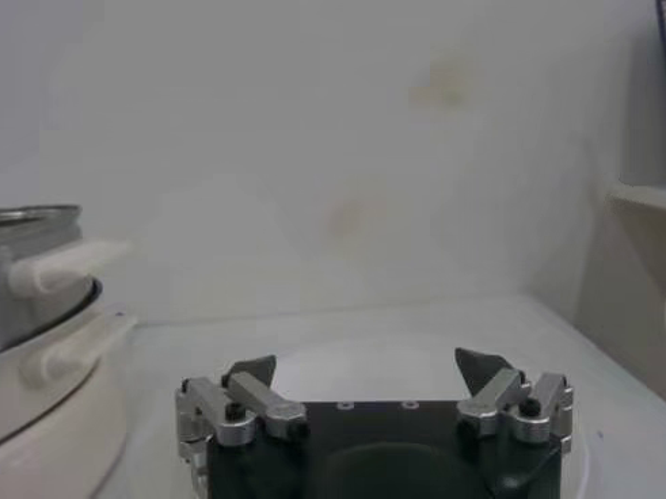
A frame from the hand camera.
Report the depth value at the surface at (x=171, y=163). A rough figure will do.
about 64 centimetres
depth of the surface at (x=445, y=204)
A rough figure will do.
about 66 centimetres
Tell me how far into the scene the surface at (x=15, y=191) sits, measured from the camera. A rough figure will do.
about 65 centimetres
